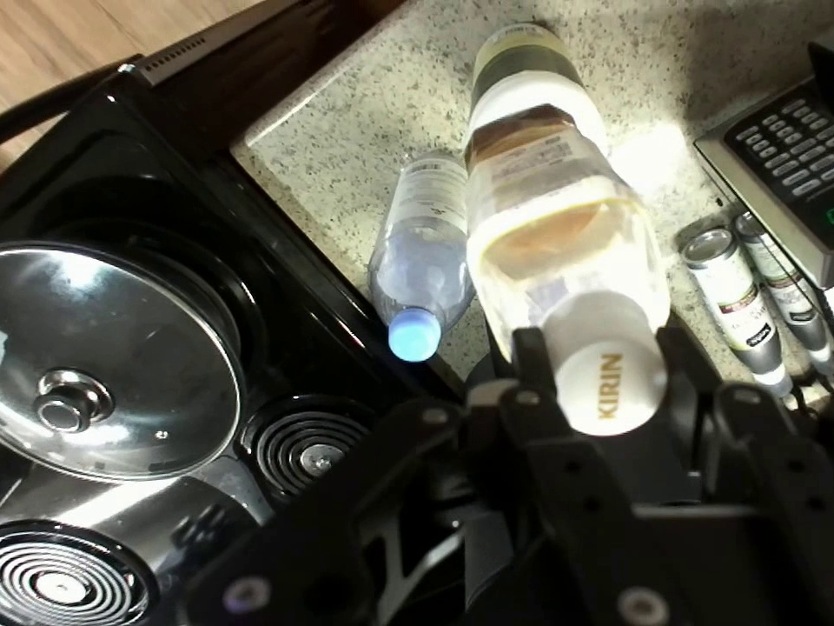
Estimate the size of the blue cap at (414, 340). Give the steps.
True size ~ 3.3 cm
Edge pixels: (414, 308), (414, 361)
Size in the image = 361 - 308 = 53 px
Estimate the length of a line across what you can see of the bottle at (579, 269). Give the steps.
True size ~ 5.7 cm
Edge pixels: (482, 304), (655, 242)
Size in the image = sqrt((655 - 482)**2 + (304 - 242)**2) = 184 px
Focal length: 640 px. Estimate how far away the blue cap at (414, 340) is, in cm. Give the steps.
Depth = focal length * true size / size in the image = 640 * 3.3 / 53 = 39.8 cm
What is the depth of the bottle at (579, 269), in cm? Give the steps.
Depth = focal length * true size / size in the image = 640 * 5.7 / 184 = 19.8 cm
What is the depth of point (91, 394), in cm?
54.5
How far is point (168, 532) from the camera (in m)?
0.836
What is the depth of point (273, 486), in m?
0.733
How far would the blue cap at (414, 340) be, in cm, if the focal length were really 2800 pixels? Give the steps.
Depth = focal length * true size / size in the image = 2800 * 3.3 / 53 = 174.3 cm
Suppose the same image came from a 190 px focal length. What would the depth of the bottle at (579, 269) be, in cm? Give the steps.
Depth = focal length * true size / size in the image = 190 * 5.7 / 184 = 5.9 cm
